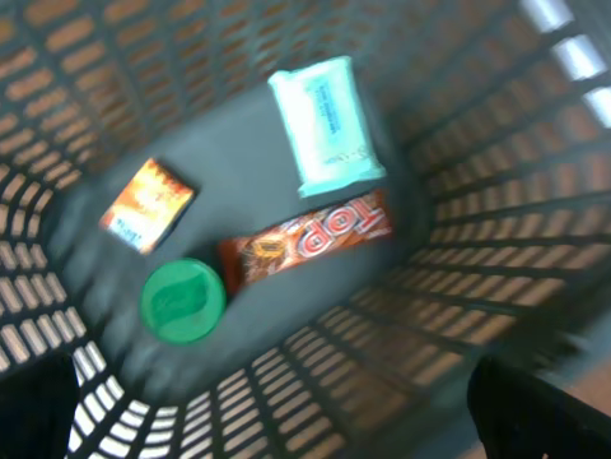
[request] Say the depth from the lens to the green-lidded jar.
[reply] Its depth is about 32.0 centimetres.
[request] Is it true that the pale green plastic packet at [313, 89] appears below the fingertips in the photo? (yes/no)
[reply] No.
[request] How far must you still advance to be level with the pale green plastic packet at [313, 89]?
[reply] 36.3 centimetres along the approach axis.
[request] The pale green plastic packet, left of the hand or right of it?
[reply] Right, I think.
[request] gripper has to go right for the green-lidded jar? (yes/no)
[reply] No.
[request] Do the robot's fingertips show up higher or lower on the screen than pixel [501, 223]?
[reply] The robot's fingertips are lower in the photo.
